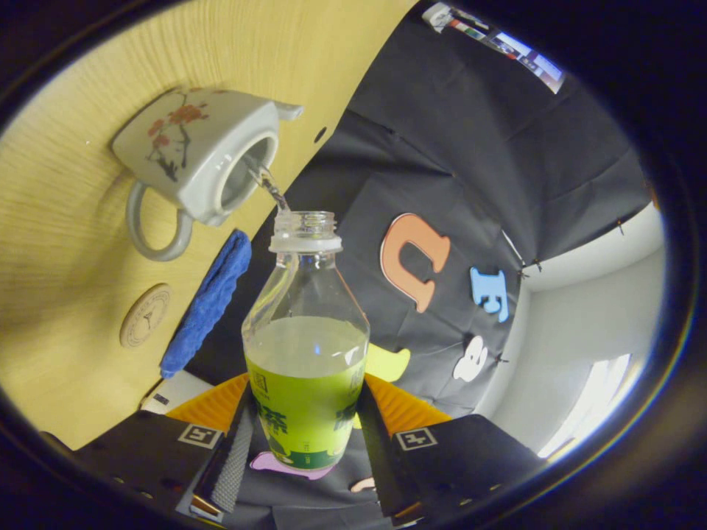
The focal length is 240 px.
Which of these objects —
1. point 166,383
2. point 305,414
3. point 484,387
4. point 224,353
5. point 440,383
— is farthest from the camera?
point 484,387

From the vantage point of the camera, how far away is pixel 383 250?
2.470ft

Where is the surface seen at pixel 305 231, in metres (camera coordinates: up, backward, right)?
(0.016, -0.099, -0.019)

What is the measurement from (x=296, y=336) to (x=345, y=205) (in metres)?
0.675

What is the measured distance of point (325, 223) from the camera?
0.334ft

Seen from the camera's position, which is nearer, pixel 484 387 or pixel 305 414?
pixel 305 414

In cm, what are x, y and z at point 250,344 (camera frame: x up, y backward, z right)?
(-3.7, -9.0, -4.2)

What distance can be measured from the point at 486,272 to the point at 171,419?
3.537 ft

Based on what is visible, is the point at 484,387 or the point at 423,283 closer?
the point at 423,283

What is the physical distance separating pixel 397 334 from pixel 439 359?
250 millimetres

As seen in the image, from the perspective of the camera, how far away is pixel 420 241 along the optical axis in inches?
31.45

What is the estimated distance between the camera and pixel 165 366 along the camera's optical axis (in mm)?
301

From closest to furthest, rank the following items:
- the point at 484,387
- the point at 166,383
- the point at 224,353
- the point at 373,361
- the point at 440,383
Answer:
the point at 166,383 → the point at 224,353 → the point at 373,361 → the point at 440,383 → the point at 484,387

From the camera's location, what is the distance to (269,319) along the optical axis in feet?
0.301

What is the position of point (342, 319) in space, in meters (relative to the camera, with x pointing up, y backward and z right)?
(-0.025, -0.097, -0.004)

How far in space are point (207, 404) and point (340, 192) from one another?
718 millimetres

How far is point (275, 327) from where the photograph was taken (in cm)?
8.9

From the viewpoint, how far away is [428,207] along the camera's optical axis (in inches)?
31.96

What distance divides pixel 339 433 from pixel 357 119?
90.0 centimetres

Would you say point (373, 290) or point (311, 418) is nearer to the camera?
point (311, 418)

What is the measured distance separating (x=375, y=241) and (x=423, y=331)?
0.390 meters

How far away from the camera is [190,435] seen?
0.046 m

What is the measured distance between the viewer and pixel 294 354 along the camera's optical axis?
8.5 cm
